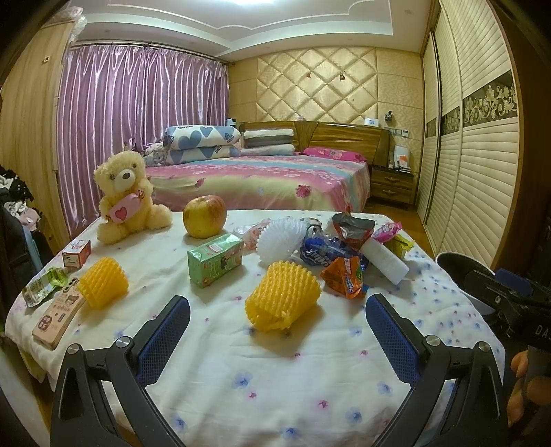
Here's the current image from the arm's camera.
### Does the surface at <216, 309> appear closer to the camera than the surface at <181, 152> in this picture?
Yep.

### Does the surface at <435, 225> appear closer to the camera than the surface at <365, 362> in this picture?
Nope.

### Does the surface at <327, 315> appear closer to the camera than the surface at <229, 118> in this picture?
Yep.

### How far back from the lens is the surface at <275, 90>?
2.7 metres.

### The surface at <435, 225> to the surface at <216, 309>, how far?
1.8 metres.

